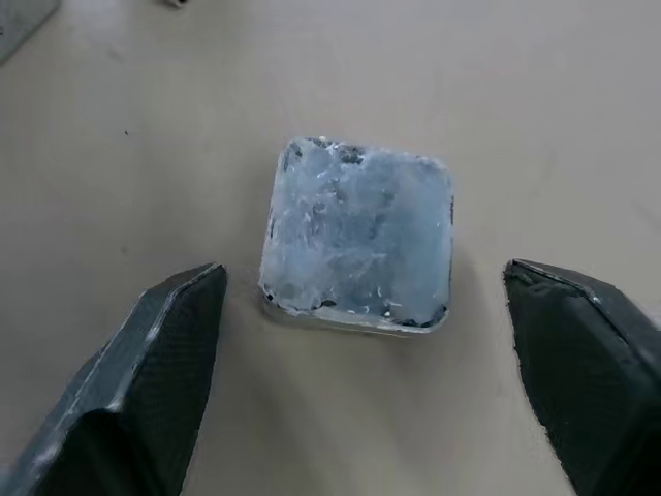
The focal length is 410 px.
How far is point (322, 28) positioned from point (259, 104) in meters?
0.038

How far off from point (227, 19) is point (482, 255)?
0.109 m

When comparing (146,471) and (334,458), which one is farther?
(334,458)

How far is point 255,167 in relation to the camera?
0.117 m

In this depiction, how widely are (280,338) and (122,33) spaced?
0.334 feet

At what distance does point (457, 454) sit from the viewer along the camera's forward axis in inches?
3.96

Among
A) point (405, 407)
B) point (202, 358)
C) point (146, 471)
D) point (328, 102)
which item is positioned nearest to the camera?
point (146, 471)

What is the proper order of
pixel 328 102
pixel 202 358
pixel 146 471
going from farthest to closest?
pixel 328 102, pixel 202 358, pixel 146 471

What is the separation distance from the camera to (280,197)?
0.097 meters

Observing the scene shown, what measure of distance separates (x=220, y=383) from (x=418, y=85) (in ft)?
0.365

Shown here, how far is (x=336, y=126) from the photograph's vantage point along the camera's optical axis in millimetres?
127

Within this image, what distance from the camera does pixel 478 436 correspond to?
4.00 inches

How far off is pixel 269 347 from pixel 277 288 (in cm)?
2.1

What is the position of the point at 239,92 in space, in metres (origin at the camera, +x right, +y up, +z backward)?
(-0.026, 0.046, -0.124)

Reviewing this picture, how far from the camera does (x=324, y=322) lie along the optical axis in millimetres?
95

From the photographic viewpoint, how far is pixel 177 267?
0.104 meters

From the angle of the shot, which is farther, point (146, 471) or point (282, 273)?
point (282, 273)

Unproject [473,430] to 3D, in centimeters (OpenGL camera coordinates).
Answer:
(3.7, -4.7, -10.2)

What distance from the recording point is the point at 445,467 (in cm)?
10.0

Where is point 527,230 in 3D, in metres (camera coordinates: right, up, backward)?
(0.062, 0.004, -0.125)

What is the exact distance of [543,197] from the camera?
13.2 centimetres
